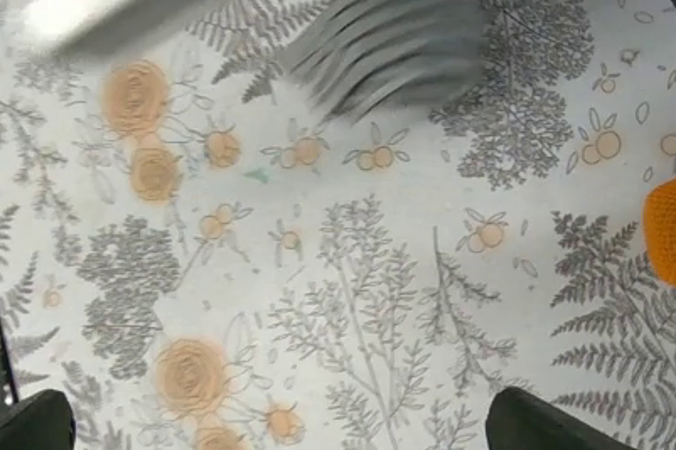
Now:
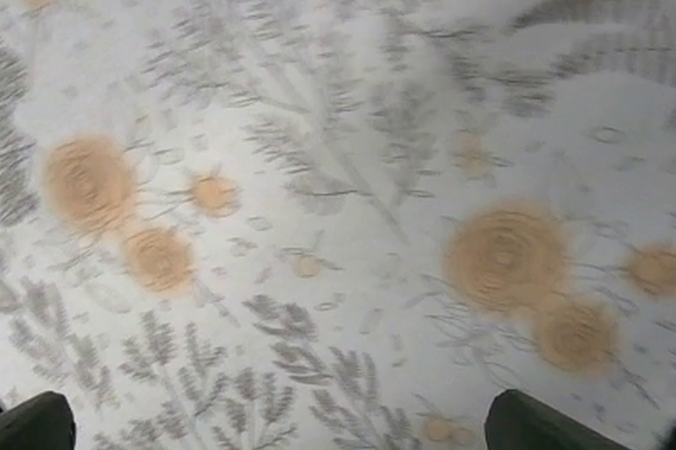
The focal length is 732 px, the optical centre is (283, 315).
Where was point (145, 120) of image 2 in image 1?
[253, 349]
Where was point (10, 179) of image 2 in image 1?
[133, 346]
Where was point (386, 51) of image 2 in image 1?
[454, 378]
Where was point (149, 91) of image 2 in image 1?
[265, 330]
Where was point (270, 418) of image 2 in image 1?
out of view
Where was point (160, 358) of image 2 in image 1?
out of view
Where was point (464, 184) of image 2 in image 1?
out of view
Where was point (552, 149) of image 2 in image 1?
out of view
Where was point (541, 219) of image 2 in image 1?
out of view
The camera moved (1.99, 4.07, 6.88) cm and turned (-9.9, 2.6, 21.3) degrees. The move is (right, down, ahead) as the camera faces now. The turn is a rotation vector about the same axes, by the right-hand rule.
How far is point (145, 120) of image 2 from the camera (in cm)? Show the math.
In image 1: (253, 349)
Lens distortion: small
With the camera's turn undone = (253, 349) rotated by (9.9, -2.6, -21.3) degrees = (211, 240)
Shift in y = 240 - 120 = 120 px
Pixels from centre = 240 - 315 = -75 px
Depth = (focal length · move down - pixels from centre · move ahead) / shift = (732 · 4.07 - (-75) · 6.88) / 120 = (2979.24 - (-516)) / 120 = 3495.24 / 120 = 29.1 cm
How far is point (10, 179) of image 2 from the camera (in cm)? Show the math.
In image 1: (133, 346)
Lens distortion: small
With the camera's turn undone = (133, 346) rotated by (9.9, -2.6, -21.3) degrees = (97, 281)
Shift in y = 281 - 179 = 102 px
Pixels from centre = 281 - 315 = -34 px
Depth = (focal length · move down - pixels from centre · move ahead) / shift = (732 · 4.07 - (-34) · 6.88) / 102 = (2979.24 - (-233.92)) / 102 = 3213.16 / 102 = 31.5 cm
